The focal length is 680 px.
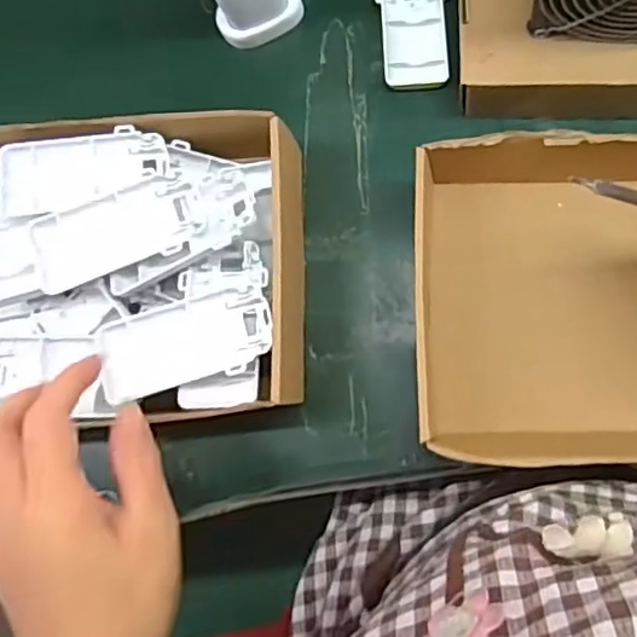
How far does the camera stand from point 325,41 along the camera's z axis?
484mm

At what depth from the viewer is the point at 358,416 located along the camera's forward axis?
451 millimetres

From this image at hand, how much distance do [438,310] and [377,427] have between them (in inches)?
3.24

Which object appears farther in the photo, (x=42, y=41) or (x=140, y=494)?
(x=42, y=41)

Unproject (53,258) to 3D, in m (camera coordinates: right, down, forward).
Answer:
(-0.145, -0.038, 0.419)

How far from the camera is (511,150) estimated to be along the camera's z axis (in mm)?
387

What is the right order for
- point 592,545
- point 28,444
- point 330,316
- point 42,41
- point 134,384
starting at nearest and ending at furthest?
point 592,545 → point 28,444 → point 134,384 → point 330,316 → point 42,41

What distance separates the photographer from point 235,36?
1.584ft

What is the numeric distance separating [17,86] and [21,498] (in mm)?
323

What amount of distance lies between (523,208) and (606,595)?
246 millimetres

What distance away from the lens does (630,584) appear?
0.895ft

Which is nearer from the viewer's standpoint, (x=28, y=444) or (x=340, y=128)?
(x=28, y=444)

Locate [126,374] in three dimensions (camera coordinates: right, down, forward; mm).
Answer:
(-103, 27, 419)

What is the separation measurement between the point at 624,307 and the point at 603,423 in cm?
7.7

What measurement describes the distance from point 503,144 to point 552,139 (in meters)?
0.03

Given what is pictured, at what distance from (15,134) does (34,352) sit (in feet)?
0.43

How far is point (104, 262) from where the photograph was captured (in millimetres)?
425

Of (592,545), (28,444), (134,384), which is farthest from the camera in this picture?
(134,384)

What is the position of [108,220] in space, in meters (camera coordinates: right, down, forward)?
(-0.119, -0.060, 0.421)

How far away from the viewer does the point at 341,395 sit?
0.46 m

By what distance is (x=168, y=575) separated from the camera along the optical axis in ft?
1.13

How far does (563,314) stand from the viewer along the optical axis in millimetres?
443

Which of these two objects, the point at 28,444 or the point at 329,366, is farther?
the point at 329,366
